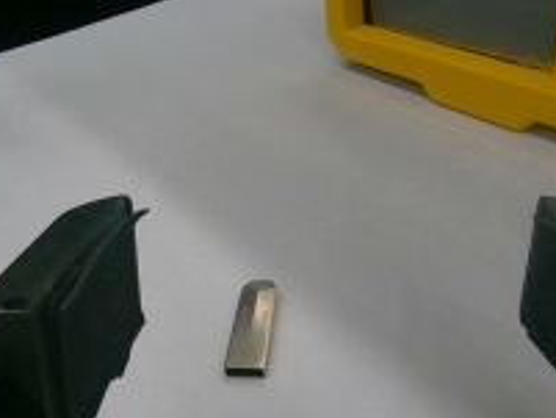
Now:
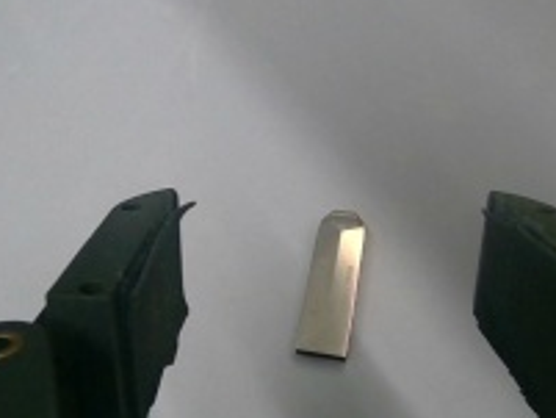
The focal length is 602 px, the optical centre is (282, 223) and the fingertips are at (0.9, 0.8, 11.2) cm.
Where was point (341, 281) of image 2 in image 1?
[259, 321]
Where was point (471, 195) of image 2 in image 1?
[361, 275]
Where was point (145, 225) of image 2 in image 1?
[87, 235]
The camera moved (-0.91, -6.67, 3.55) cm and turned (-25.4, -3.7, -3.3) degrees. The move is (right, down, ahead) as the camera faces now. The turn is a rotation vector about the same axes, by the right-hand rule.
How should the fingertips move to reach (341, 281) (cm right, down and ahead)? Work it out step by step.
Match in image 1: (259, 321)
Lens distortion: small
With the camera's turn undone = (259, 321) rotated by (25.4, 3.7, 3.3) degrees = (301, 48)
Parallax in y = 48 − 281 = -233 px
Pixels from centre = 48 − 223 = -175 px
Depth = (focal length × move down − pixels from centre × move ahead) ÷ parallax = (602 × (-6.67) − (-175) × 3.55) ÷ (-233) = (-4015.34 − (-621.25)) ÷ (-233) = -3394.09 ÷ (-233) = 14.6 cm
Right of the camera = (x − centre x) × depth ÷ focal length = (341 − 282) × 14.6 ÷ 602 = 1.4 cm
Down from the camera = (y − centre y) × depth ÷ focal length = (281 − 223) × 14.6 ÷ 602 = 1.4 cm
Offset = (right, down, depth) − fingertips = (1.4, 1.4, 14.6) − (0.9, 0.8, 11.2) = (0.5, 0.6, 3.4) cm
Is that point where the fingertips would close? no
